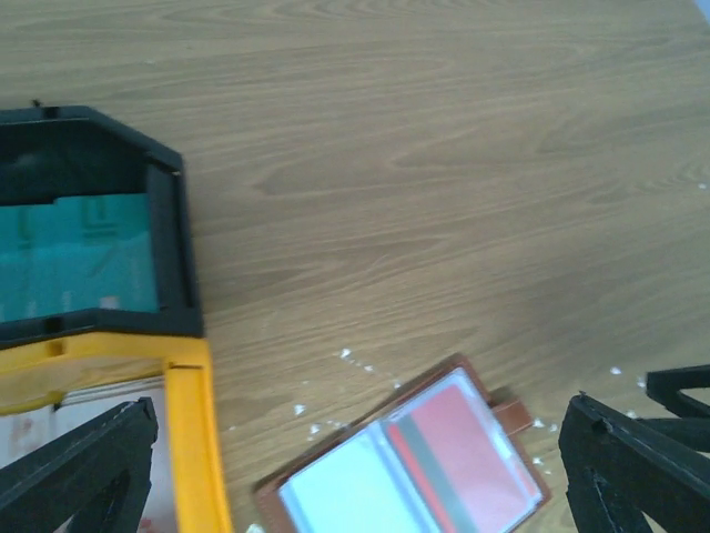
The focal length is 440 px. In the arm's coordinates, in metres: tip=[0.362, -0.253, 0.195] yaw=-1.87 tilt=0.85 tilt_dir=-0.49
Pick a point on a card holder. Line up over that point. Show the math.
Card holder: pixel (508, 410)
Where the gripper would land: (292, 441)
Gap right in the picture ≈ 0.138 m
Gap up in the picture ≈ 0.017 m
Picture right, in the arm's axes = (cos(yaw), sin(yaw)) = (cos(-1.87), sin(-1.87)) = (-0.295, -0.956)
Picture up, in the arm's axes = (-sin(yaw), cos(yaw)) = (0.956, -0.295)
Move = gap right · picture right + gap up · picture up = 0.138 · (-0.295, -0.956) + 0.017 · (0.956, -0.295) = (-0.024, -0.137) m
New position = tip + move = (0.362, -0.253) + (-0.024, -0.137) = (0.338, -0.390) m
Length of the move = √((-0.024)² + (-0.137)²) = 0.139 m
Lined up already (within 0.02 m)? 0.139 ≥ 0.02, so no
